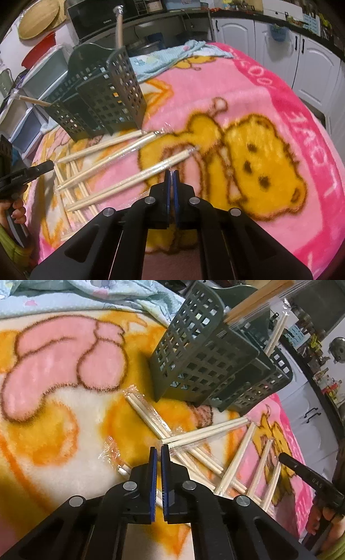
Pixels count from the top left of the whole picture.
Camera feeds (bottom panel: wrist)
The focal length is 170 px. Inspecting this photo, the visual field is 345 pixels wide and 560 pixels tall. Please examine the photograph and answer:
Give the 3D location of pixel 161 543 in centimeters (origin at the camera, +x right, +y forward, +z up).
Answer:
(-0.6, 11.3, -10.1)

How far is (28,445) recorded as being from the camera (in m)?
0.092

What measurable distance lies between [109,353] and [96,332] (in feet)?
0.142

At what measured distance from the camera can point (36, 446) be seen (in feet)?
0.313

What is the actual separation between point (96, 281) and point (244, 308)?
0.291m

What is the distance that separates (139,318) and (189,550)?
334mm

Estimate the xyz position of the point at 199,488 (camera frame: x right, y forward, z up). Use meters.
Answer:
(0.014, 0.082, -0.035)

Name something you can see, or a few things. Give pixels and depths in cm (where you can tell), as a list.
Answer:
- crumpled light blue cloth (59, 282): 16.0 cm
- torn clear wrapper (112, 454)
- dark green grid caddy (200, 354): 14.3 cm

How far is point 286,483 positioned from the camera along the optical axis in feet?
0.917

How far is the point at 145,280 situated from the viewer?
25.7 centimetres

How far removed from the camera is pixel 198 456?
173 millimetres

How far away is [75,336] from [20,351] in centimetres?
6.9

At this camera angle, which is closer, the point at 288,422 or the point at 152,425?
the point at 152,425

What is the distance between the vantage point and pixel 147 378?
0.194m

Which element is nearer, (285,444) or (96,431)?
(96,431)

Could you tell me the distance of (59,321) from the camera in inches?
6.19

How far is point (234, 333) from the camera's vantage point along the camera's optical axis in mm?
124

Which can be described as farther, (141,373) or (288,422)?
(288,422)
